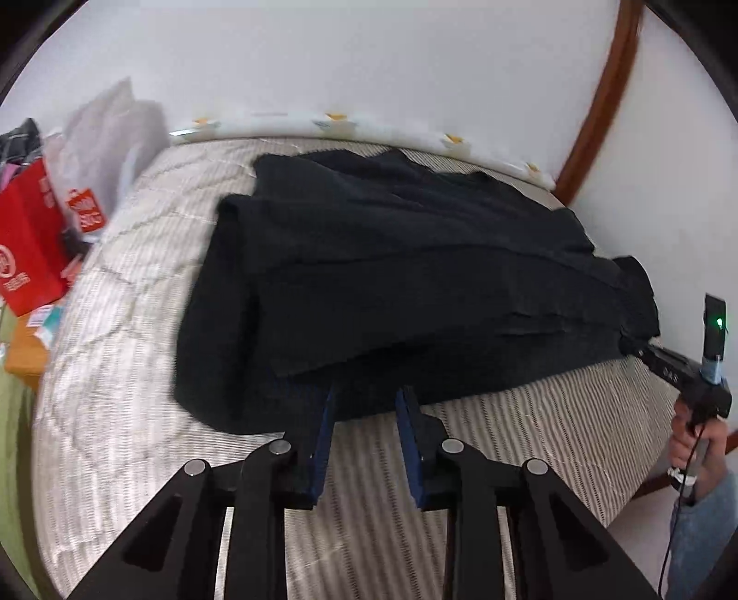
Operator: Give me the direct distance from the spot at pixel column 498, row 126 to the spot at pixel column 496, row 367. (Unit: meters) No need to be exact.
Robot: Roughly 0.59 m in a straight line.
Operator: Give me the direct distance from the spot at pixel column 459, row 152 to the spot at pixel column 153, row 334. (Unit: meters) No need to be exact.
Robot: Roughly 0.58 m in a straight line.
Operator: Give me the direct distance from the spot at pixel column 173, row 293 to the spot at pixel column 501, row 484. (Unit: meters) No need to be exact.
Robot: Roughly 0.23 m in a straight line.
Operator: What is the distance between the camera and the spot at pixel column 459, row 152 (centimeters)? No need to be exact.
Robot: Somewhere near 47 cm.
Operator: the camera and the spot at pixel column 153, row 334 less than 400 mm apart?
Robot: Yes
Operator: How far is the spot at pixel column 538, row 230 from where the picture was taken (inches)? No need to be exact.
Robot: 13 in.
